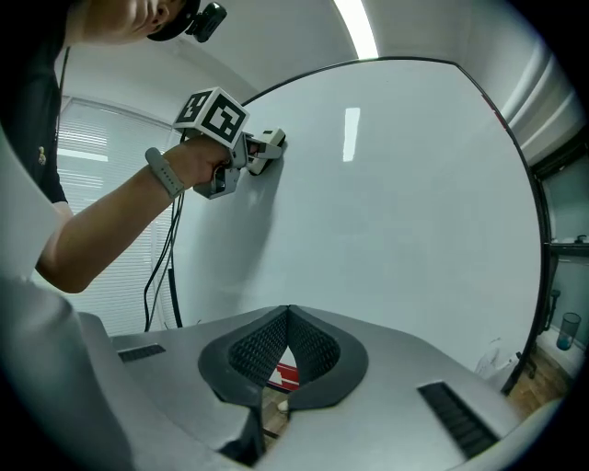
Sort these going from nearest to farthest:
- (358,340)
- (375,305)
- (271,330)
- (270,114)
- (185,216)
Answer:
(358,340), (271,330), (375,305), (270,114), (185,216)

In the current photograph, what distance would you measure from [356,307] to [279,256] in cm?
16.9

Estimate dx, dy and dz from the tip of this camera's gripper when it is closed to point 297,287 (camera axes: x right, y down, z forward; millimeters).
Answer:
(14, 48, 143)

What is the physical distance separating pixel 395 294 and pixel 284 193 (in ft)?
0.89

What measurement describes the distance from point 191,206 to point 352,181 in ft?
1.70

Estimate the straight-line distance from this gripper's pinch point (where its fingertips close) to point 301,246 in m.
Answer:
0.15

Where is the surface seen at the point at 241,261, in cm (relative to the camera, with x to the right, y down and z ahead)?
(-12.3, 6.6, 31.0)

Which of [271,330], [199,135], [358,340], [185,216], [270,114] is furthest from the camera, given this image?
[185,216]

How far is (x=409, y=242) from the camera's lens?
0.18m

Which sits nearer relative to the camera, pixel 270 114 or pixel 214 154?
pixel 214 154

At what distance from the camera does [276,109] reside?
311mm

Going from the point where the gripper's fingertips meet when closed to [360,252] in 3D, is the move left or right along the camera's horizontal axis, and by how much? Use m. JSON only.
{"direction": "right", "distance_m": 0.114}

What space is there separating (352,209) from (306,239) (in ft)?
0.32

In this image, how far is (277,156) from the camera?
10.83 inches

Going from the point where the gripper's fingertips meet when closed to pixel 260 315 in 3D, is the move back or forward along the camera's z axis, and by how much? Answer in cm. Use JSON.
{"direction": "back", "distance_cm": 2.3}

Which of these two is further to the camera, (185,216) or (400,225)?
(185,216)

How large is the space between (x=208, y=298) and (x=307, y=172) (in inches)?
17.40

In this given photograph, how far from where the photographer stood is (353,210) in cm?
22.1

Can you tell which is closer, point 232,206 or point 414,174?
point 414,174

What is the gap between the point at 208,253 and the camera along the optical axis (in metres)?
0.37

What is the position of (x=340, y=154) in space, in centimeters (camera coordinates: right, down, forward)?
(8.7, -15.1, 23.6)

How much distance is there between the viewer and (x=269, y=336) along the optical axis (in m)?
0.07

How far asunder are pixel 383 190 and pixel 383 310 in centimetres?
19.8

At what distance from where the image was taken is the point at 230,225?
33.4 centimetres

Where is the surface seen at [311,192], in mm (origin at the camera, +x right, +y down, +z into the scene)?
(33, -77, 254)

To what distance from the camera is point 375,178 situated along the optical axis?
20.9 centimetres

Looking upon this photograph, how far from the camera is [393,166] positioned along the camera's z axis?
19.7 cm
